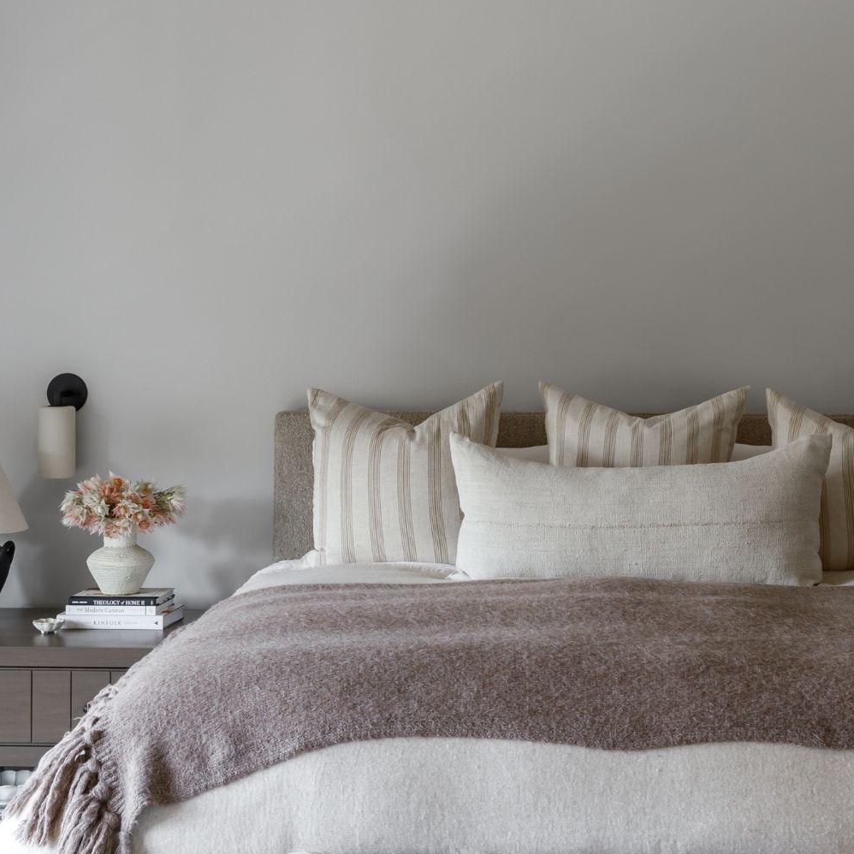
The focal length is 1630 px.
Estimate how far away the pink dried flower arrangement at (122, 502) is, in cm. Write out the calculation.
Endpoints: (63, 496), (177, 518)
Physical size ~ 28.1 cm
Size in the image = sqrt((177 - 63)**2 + (518 - 496)**2) = 116 px
Distance = focal length * physical size / size in the image = 1630 * 28.1 / 116 = 394.9 cm
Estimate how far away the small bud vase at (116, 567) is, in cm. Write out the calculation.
Endpoints: (86, 561), (154, 561)
Physical size ~ 16.6 cm
Size in the image = 154 - 86 = 68 px
Distance = focal length * physical size / size in the image = 1630 * 16.6 / 68 = 397.9 cm
